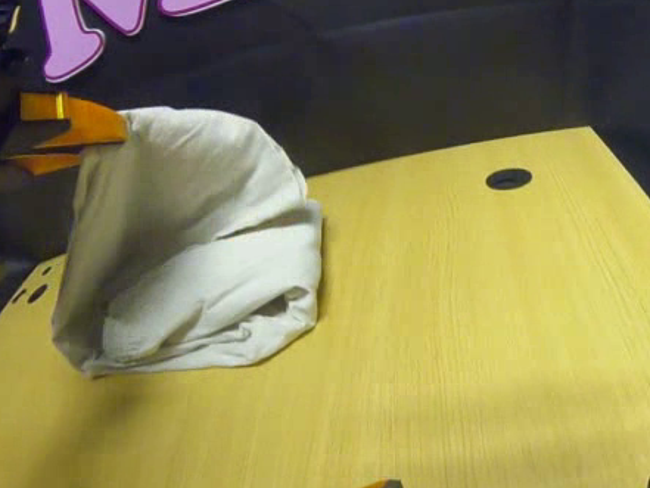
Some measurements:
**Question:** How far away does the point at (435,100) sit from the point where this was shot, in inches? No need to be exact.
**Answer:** About 24 in.

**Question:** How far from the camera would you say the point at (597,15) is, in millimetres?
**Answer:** About 470 mm.

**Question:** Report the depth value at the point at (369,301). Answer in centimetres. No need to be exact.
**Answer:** About 43 cm.

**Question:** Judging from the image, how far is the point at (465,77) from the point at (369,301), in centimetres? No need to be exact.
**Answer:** About 37 cm.

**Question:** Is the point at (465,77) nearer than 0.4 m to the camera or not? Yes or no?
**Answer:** No.

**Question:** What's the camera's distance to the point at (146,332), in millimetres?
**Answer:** About 467 mm.

